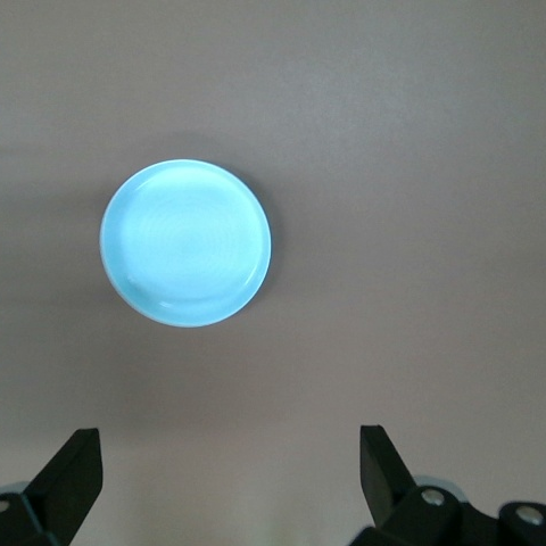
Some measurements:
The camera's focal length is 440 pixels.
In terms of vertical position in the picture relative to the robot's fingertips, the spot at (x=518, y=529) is further down.
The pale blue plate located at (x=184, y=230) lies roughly 353 mm from the fingertips.
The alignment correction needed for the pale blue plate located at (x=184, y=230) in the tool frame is 70 mm left and 71 mm up.
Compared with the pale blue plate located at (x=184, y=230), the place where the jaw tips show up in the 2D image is lower.
